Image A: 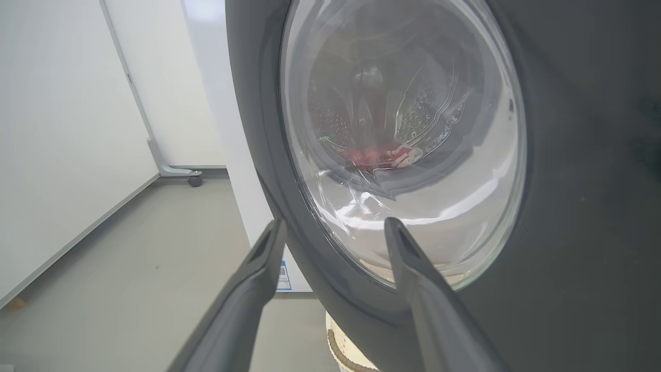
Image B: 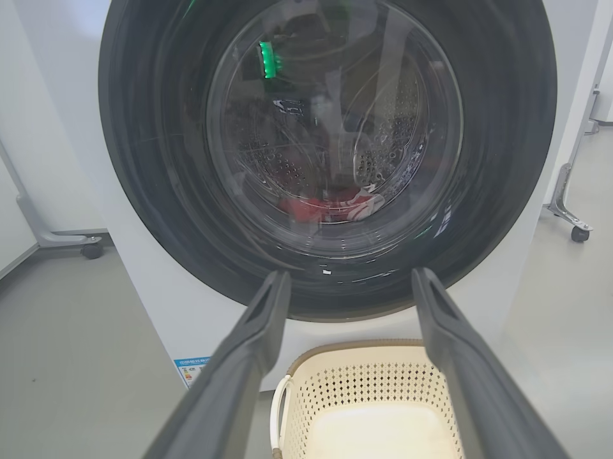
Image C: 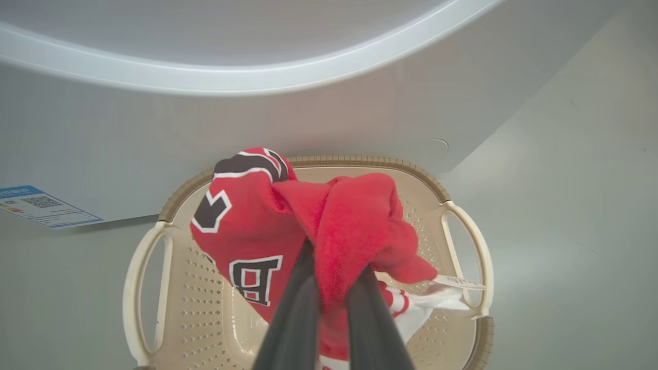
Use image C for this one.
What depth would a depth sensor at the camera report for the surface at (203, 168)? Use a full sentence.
The z-distance from the camera to the surface at (203, 168) is 26.9 cm.
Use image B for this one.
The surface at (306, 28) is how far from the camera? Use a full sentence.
From where the picture was taken, the surface at (306, 28) is about 33.3 cm away.
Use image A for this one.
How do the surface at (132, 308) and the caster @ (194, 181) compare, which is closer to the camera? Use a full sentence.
The surface at (132, 308) and the caster @ (194, 181) differ in depth, and the closer of them is the surface at (132, 308).
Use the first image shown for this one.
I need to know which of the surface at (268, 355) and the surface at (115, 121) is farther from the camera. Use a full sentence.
Comparing the surface at (268, 355) with the surface at (115, 121), the object at greater depth is the surface at (115, 121).
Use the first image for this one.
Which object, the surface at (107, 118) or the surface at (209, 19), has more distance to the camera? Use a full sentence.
From the camera's viewpoint, the farther of the surface at (107, 118) and the surface at (209, 19) is the surface at (107, 118).
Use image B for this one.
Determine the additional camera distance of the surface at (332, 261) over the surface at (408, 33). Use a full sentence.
How much farther the surface at (332, 261) is than the surface at (408, 33) from the camera: 10.2 cm.
